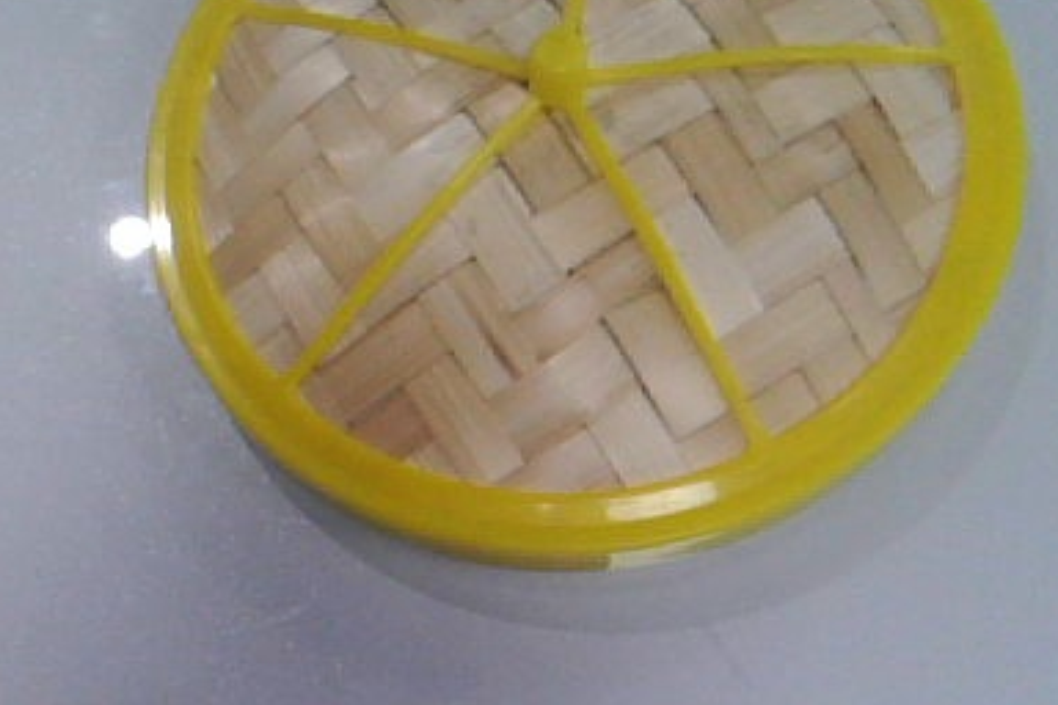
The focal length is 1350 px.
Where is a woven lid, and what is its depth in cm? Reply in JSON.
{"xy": [585, 169], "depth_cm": 32.7}
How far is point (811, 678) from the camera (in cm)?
31.6
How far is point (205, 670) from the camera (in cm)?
33.9
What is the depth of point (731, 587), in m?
0.326
